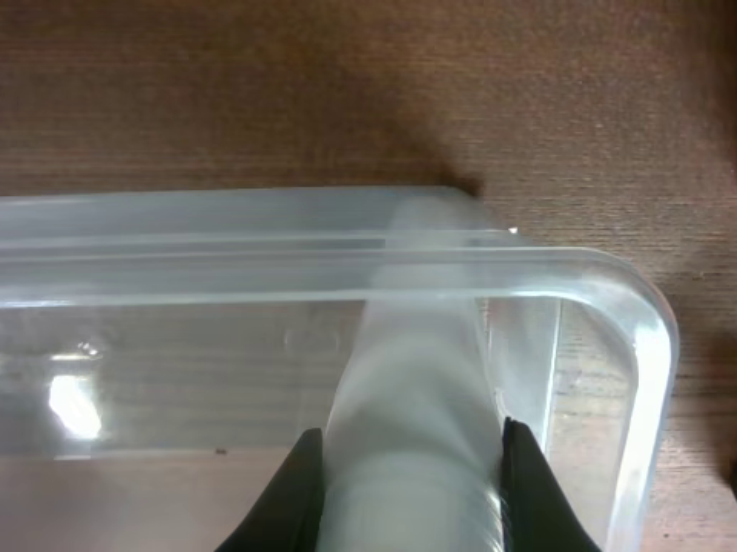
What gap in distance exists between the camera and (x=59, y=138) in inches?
6.53

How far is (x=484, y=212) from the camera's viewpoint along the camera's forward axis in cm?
17.3

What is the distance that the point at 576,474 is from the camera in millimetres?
217

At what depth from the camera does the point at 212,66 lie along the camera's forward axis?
15.7 cm

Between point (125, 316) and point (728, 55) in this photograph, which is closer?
point (728, 55)

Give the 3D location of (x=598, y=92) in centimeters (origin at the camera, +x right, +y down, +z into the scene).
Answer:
(7.4, -5.9, 15.8)

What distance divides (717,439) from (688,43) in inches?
6.51

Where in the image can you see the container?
(171, 269)

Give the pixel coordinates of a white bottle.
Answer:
(409, 382)

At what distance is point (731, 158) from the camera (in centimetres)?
16.5

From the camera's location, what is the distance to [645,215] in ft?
0.57

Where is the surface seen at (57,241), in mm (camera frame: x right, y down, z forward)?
(-105, -12, 170)

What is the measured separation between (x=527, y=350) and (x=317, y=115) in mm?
116

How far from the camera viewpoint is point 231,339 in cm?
19.4

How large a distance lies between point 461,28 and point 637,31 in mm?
55

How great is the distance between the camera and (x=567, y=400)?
0.20 metres

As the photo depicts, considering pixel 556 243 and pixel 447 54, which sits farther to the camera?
pixel 556 243

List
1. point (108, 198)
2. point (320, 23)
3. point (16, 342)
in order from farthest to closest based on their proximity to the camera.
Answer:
1. point (16, 342)
2. point (108, 198)
3. point (320, 23)

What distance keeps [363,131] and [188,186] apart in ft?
0.21
